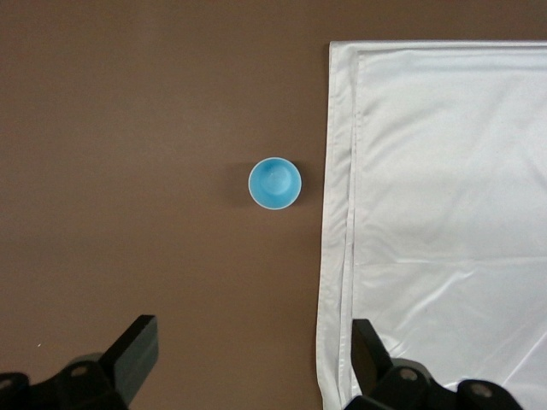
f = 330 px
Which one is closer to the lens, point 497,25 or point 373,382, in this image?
point 373,382
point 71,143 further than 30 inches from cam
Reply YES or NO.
NO
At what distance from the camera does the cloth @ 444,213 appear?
22.3 inches
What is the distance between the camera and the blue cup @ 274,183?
22.2 inches
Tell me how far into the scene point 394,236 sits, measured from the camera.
22.6 inches
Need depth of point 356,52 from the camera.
20.7 inches
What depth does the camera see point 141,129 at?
21.9 inches
